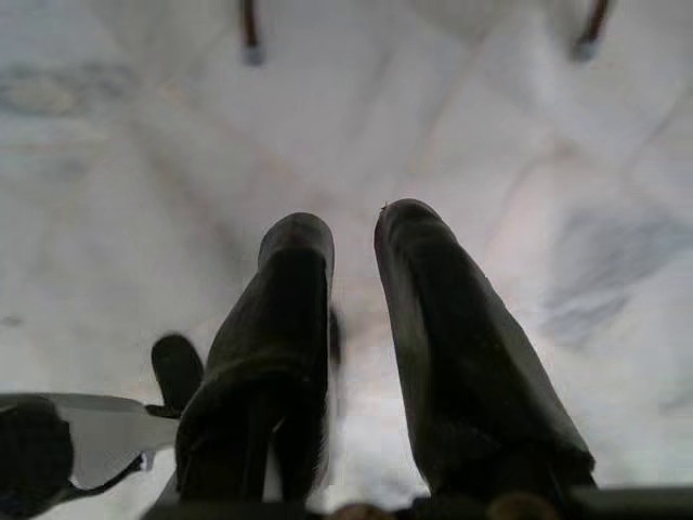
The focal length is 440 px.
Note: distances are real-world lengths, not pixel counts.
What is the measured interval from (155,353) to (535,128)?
628mm

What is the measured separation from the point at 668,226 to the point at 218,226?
24.76 inches

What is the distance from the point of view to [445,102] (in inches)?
23.84

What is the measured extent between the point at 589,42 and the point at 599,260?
29.7 cm

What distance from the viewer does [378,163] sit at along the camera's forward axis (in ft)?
2.01

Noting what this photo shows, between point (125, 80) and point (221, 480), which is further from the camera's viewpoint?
point (125, 80)

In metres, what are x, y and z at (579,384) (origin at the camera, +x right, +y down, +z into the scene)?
(0.330, 0.185, 0.613)

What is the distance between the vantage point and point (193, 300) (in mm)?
631

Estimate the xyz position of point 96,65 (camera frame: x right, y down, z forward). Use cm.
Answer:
(-36.8, -27.6, 63.7)

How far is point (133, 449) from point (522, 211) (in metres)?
0.54

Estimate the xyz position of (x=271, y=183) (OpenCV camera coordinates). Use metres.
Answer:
(-0.107, -0.099, 0.620)

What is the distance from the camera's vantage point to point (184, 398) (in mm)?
620

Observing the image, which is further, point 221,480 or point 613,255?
point 613,255

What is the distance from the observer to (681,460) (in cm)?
60.4

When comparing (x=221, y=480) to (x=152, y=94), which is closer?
(x=221, y=480)

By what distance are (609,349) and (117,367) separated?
71.0cm

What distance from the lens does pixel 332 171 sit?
2.019 feet

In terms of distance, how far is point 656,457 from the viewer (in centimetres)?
60.7

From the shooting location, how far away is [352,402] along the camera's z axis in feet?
2.06

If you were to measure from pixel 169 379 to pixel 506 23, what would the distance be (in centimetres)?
69.3

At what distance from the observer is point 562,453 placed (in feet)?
0.24
